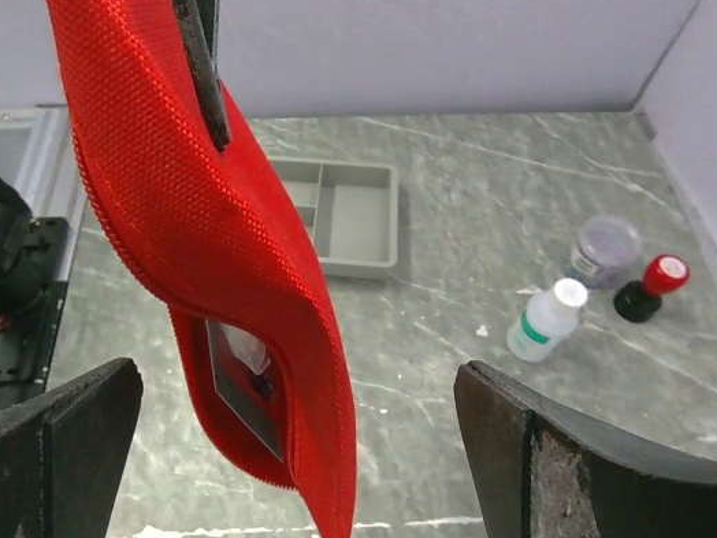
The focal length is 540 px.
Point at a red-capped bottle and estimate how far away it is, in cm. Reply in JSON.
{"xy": [638, 299], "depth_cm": 54.1}
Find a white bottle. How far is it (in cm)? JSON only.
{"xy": [549, 319], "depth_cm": 47.4}
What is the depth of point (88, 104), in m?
0.098
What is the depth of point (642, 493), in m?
0.068
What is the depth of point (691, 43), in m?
0.639
